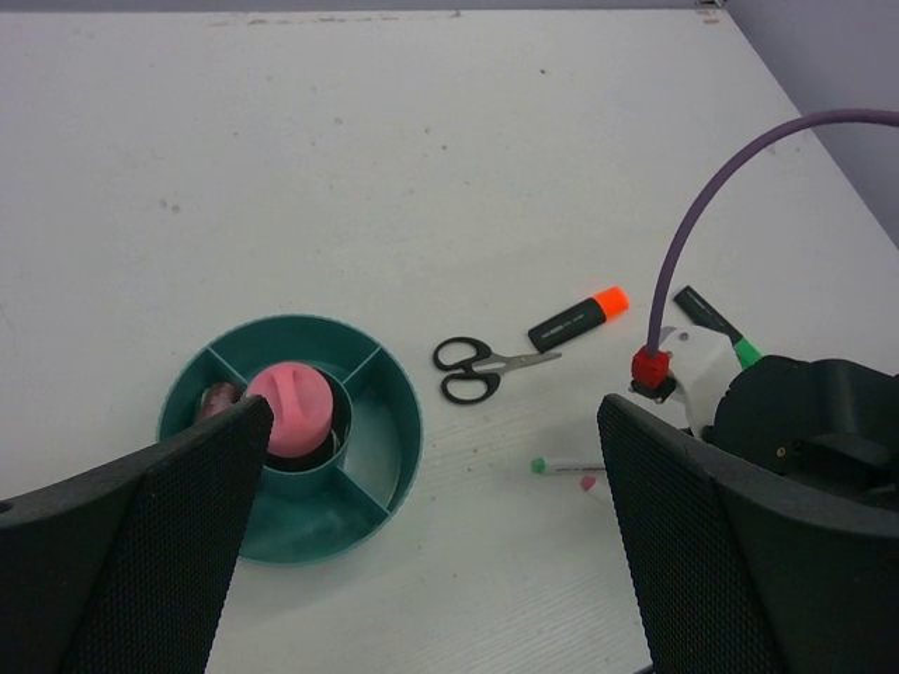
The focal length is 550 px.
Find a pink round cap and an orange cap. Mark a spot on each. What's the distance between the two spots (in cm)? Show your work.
Pink round cap: at (298, 393), depth ≈ 26.0 cm
Orange cap: at (613, 301), depth ≈ 51.0 cm
Gap across the image ≈ 22.9 cm
Depth gap = 51.0 − 26.0 = 25.0 cm
Distance = √(gap across the image² + depth gap²) = √(22.9² + 25.0²) = 33.9 cm
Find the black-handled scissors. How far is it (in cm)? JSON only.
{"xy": [485, 368], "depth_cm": 46.5}
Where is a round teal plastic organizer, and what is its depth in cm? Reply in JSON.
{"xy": [311, 516], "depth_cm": 35.7}
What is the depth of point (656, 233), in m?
0.583
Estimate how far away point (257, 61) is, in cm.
54.9
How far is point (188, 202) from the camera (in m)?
0.465
